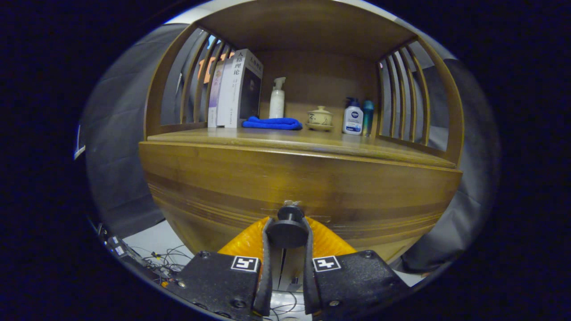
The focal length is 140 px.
<question>How far from the spot at pixel (384, 79) is the spot at pixel (378, 221)? Measure in millimetres. A rough figure will do. Don't use digits.</question>
<answer>Four hundred ninety-one millimetres</answer>
<question>I need the actual distance from the spot at pixel (232, 120) to the spot at pixel (351, 72), not the on-screen one. Measure in millimetres. A rough figure will do. Don't use digits.</question>
<answer>Four hundred forty-two millimetres</answer>
<question>Find the depth of the spot at pixel (207, 122). Measure in millimetres. A rough figure will do. Don't use digits.</question>
<answer>Three hundred forty-one millimetres</answer>
<question>Length of the straight line joining the spot at pixel (316, 125) and the spot at pixel (207, 122)? Measure in millimetres. A rough figure will do. Don't use digits.</question>
<answer>Three hundred nine millimetres</answer>
<question>The spot at pixel (246, 235) or the spot at pixel (316, 125), which one's closer?</question>
<answer>The spot at pixel (246, 235)</answer>
